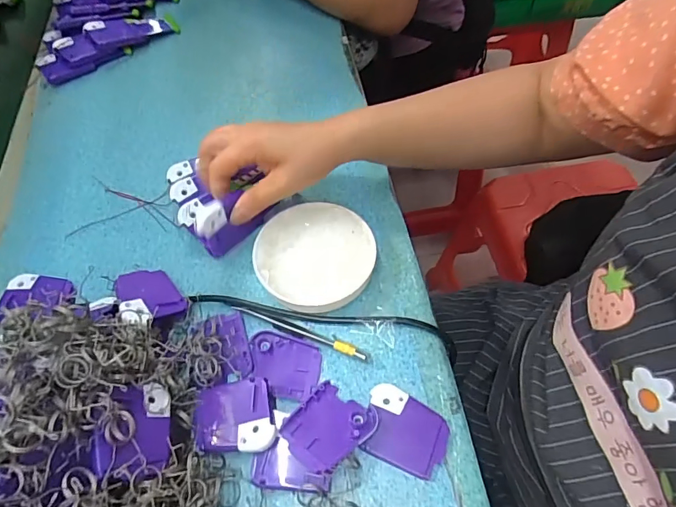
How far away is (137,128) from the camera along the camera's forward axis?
51.3cm

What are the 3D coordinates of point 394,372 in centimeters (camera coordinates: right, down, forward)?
(4.5, 9.6, 35.5)

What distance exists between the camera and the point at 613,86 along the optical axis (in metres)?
0.31

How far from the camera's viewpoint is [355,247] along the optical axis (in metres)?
0.40

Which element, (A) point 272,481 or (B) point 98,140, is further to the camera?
(B) point 98,140

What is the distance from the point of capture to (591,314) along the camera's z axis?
29.8 centimetres

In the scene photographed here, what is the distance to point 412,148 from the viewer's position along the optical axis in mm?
400

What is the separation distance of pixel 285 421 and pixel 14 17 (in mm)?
805

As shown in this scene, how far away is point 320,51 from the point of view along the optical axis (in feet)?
1.89

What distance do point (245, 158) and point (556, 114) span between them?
0.852 feet

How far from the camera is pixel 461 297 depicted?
560 millimetres

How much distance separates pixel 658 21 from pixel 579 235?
477mm

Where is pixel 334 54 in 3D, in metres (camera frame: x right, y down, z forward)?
(-0.005, -0.262, 0.578)

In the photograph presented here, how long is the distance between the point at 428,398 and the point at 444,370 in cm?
2.7

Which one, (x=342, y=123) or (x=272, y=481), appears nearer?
(x=272, y=481)

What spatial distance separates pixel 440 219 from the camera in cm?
111.4

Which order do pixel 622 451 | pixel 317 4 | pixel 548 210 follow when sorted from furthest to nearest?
1. pixel 548 210
2. pixel 317 4
3. pixel 622 451

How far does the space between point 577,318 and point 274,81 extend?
1.420 feet

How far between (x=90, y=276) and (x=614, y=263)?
1.400 feet

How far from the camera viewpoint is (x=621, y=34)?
32.0cm

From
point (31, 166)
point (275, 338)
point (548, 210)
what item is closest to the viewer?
point (275, 338)

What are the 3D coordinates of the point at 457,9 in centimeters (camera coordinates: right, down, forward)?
(18.8, -38.7, 71.0)
